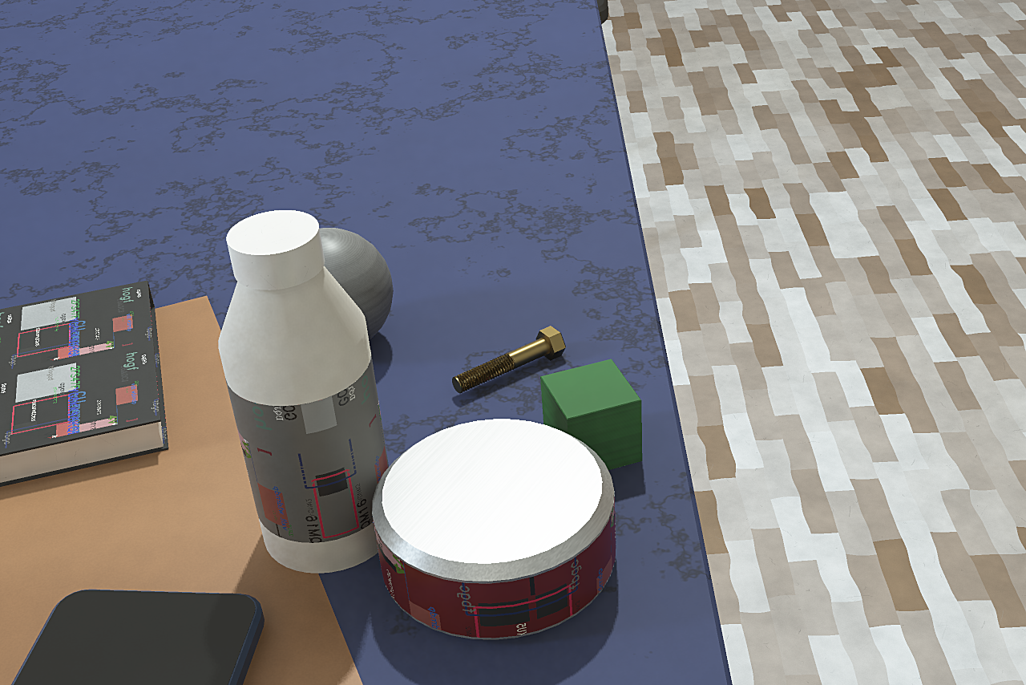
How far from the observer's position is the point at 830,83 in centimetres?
277.0

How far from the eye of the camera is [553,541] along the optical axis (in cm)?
41.7

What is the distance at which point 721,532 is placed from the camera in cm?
161.5

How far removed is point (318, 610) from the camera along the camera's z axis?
44.7cm

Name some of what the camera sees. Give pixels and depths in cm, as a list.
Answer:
- can (495, 528): 42.4 cm
- bolt (513, 359): 55.2 cm

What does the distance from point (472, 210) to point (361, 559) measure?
10.77 inches

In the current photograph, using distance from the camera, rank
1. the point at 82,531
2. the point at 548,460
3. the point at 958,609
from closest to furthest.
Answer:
the point at 548,460 < the point at 82,531 < the point at 958,609

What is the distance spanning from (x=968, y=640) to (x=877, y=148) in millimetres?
1289

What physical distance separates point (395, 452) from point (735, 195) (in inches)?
76.22

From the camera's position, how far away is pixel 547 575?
0.41 meters

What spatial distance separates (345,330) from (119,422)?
150 millimetres

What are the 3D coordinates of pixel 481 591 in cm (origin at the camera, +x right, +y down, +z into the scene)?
(-1.0, 8.1, 41.2)

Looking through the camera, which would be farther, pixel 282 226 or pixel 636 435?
pixel 636 435

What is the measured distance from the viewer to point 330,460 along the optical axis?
43.5cm

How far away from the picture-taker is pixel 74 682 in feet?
1.36

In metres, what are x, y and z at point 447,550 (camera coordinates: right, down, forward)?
(-0.021, 0.068, 0.417)

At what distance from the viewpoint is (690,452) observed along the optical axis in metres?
1.75

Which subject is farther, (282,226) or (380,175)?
(380,175)
